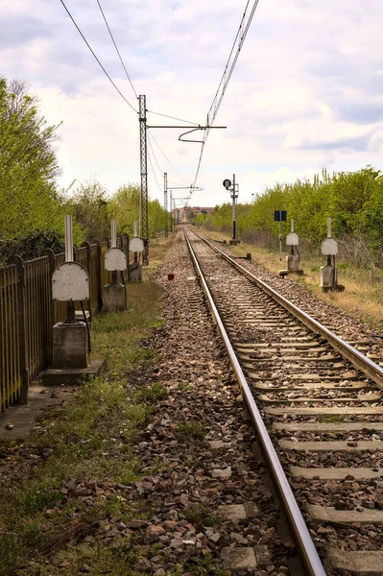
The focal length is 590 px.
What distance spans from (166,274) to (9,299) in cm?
1771

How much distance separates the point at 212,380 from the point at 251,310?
19.7 feet

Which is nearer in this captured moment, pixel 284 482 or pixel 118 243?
pixel 284 482

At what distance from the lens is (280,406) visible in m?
6.64

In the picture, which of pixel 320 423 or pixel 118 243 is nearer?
pixel 320 423

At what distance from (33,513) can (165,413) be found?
7.52ft

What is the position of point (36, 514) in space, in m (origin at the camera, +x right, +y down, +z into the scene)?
(-1.12, 1.64, 4.31)

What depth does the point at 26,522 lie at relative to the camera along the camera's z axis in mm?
4188

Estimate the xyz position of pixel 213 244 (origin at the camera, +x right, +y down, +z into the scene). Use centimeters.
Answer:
(183, -361, 4912)

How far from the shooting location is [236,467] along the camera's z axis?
16.6 feet

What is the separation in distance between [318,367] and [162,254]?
31.9m

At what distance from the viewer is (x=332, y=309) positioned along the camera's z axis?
1356 cm

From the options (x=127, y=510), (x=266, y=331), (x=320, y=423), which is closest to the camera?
(x=127, y=510)

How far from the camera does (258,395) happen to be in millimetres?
6992

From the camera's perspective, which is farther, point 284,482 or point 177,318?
point 177,318

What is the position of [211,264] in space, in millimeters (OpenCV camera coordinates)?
(934, -1090, 27531)

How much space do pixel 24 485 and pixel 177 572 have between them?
5.66 ft

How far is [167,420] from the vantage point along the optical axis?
6.18m

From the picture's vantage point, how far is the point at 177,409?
657 cm

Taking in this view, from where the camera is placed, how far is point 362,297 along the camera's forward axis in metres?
15.8

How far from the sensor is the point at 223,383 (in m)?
7.63

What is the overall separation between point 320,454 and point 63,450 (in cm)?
232

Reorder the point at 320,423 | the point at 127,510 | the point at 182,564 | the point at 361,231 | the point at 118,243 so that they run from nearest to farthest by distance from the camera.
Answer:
the point at 182,564
the point at 127,510
the point at 320,423
the point at 118,243
the point at 361,231
